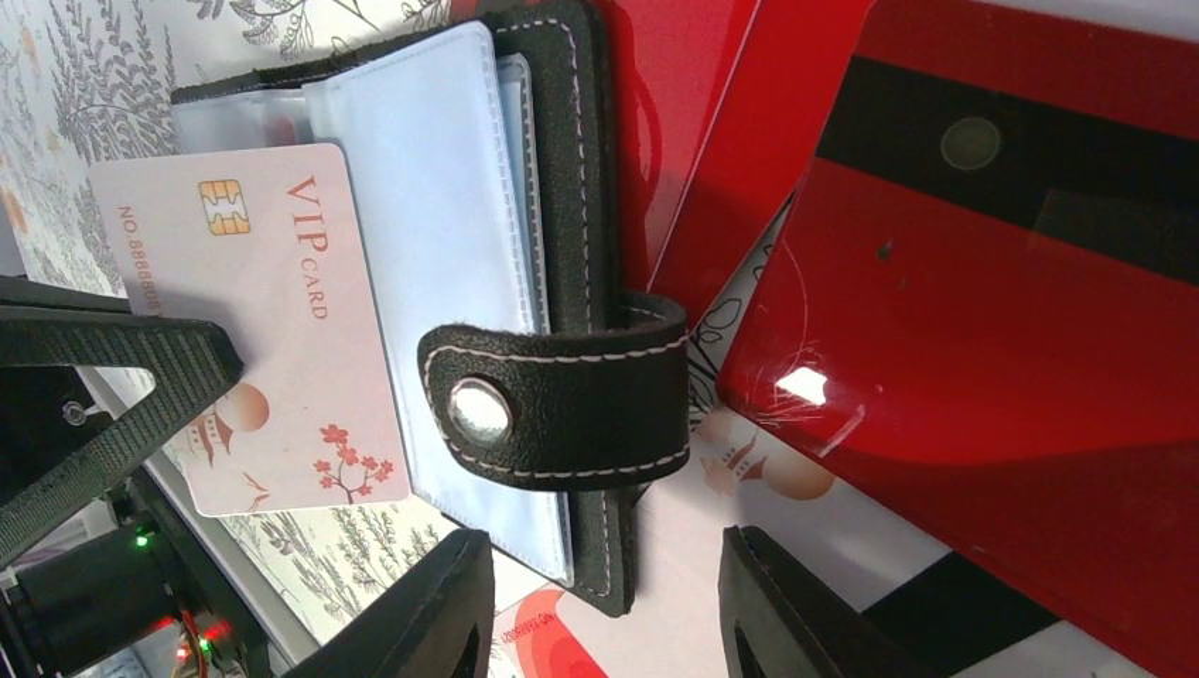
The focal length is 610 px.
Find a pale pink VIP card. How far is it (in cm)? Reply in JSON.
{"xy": [231, 225], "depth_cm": 12.6}
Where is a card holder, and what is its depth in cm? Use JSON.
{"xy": [588, 382], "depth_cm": 7.2}
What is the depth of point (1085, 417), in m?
0.062
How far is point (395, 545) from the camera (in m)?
0.182
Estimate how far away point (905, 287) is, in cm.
6.9
